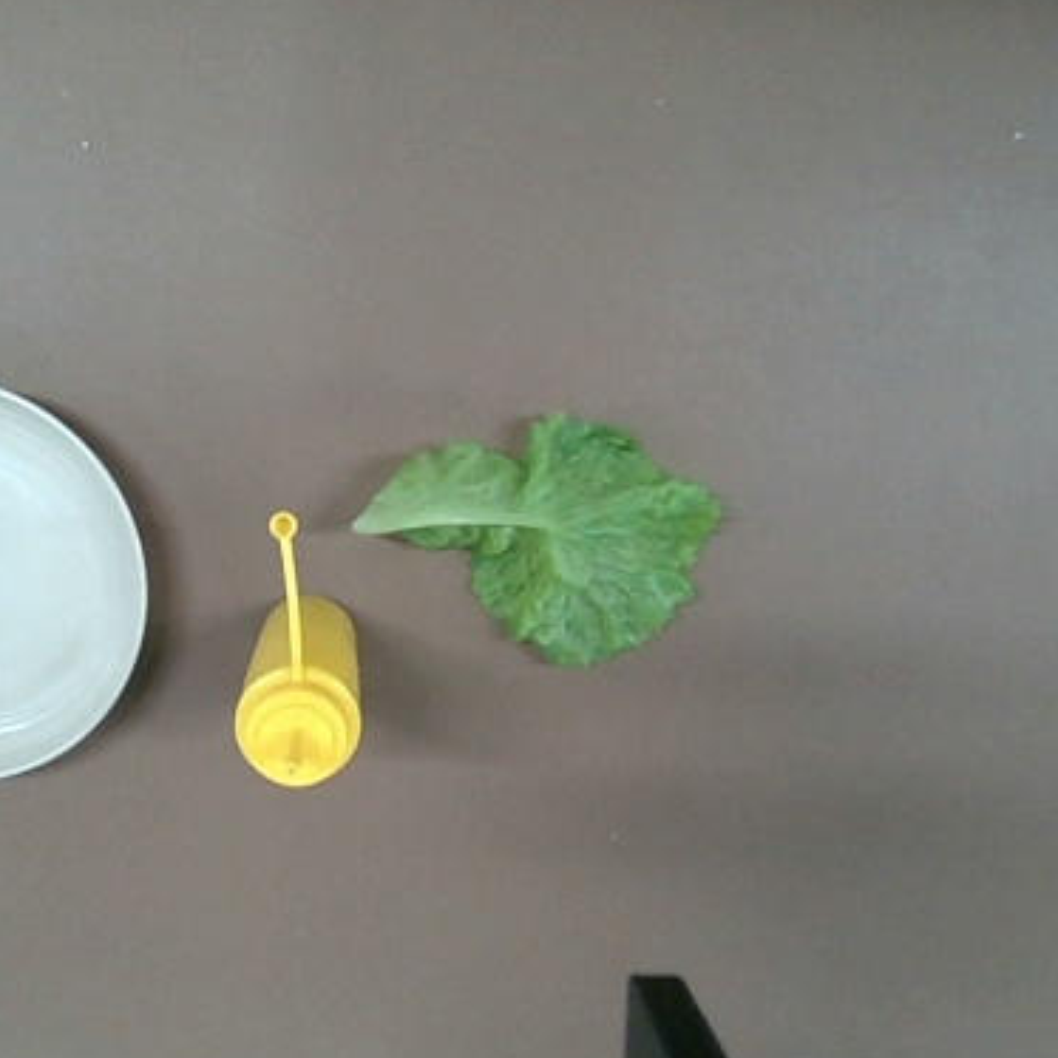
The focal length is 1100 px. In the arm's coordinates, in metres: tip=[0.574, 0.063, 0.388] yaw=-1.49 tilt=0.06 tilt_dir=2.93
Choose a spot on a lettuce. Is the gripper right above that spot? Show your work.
Lettuce: pixel (580, 531)
Spot straight below the gripper: (371, 586)
Offset right in the image ~ 0.100 m
Offset up in the image ~ 0.029 m
Image right, in the arm's axes = (cos(yaw), sin(yaw)) = (cos(-1.49), sin(-1.49)) = (0.081, -0.997)
Image up, in the arm's axes = (-sin(yaw), cos(yaw)) = (0.997, 0.081)
Move = offset right * image right + offset up * image up = 0.100 * (0.081, -0.997) + 0.029 * (0.997, 0.081) = (0.037, -0.097) m
Goal = tip + move = (0.574, 0.063) + (0.037, -0.097) = (0.611, -0.034) m
Length of the move = sqrt(0.037**2 + (-0.097)**2) = 0.104 m
Lined up (within 0.02 m)? 0.104 >= 0.02, so no
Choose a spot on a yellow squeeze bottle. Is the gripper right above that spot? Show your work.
Yellow squeeze bottle: pixel (302, 693)
Spot straight below the gripper: (371, 586)
Offset right in the image ~ -0.023 m
Offset up in the image ~ -0.016 m
Image right, in the arm's axes = (cos(yaw), sin(yaw)) = (cos(-1.49), sin(-1.49)) = (0.081, -0.997)
Image up, in the arm's axes = (-sin(yaw), cos(yaw)) = (0.997, 0.081)
Move = offset right * image right + offset up * image up = -0.023 * (0.081, -0.997) + (-0.016) * (0.997, 0.081) = (-0.018, 0.022) m
Goal = tip + move = (0.574, 0.063) + (-0.018, 0.022) = (0.556, 0.085) m
Length of the move = sqrt((-0.018)**2 + 0.022**2) = 0.028 m
Lined up (within 0.02 m)? 0.028 >= 0.02, so no
